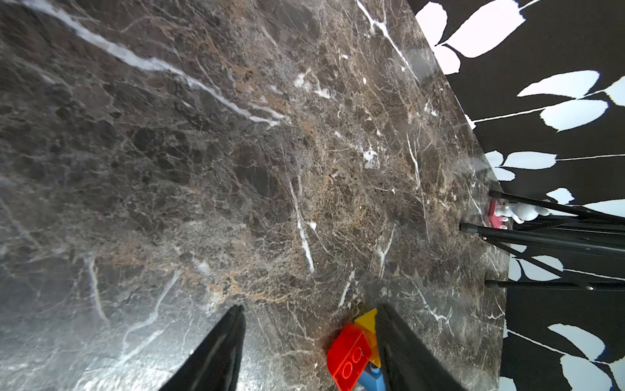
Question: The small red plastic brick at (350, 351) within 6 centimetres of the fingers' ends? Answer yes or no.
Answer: no

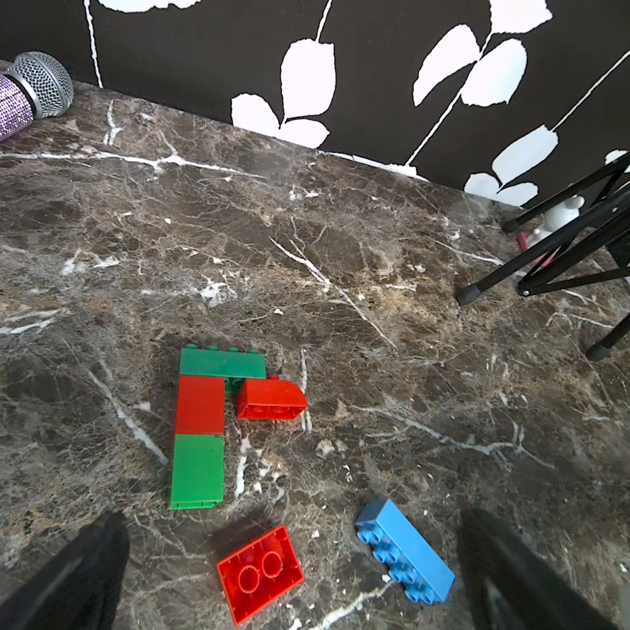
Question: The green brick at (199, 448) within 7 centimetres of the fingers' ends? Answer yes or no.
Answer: no

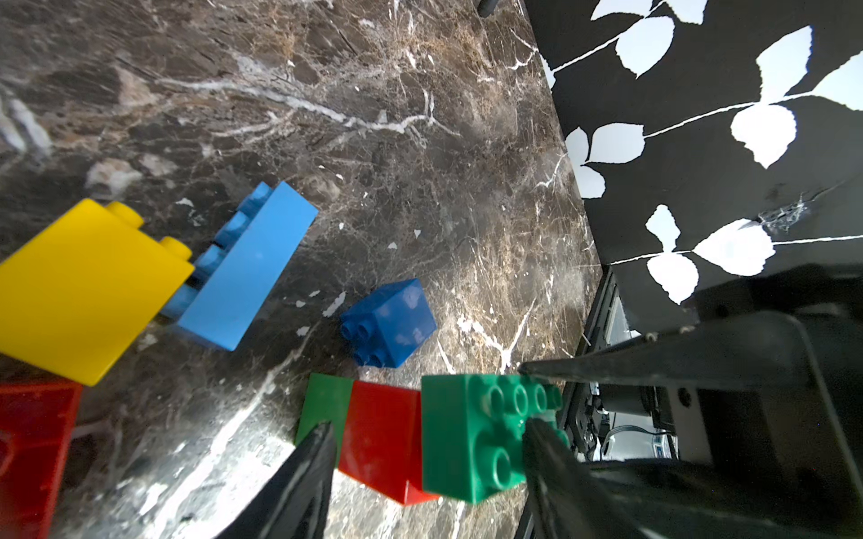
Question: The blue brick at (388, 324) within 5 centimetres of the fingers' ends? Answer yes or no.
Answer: no

